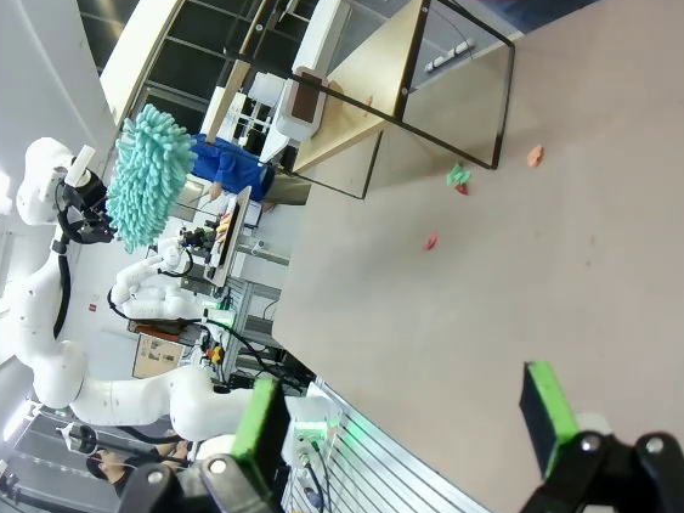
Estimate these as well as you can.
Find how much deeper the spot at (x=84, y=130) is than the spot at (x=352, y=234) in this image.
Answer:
About 113.3 in.
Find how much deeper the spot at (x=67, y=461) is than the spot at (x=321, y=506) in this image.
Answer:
About 96.5 in.
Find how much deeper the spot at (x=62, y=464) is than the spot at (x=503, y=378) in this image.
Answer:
About 112.3 in.
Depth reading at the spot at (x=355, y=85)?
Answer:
About 23.9 in.
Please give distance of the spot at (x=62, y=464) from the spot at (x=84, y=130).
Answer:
About 128.8 in.
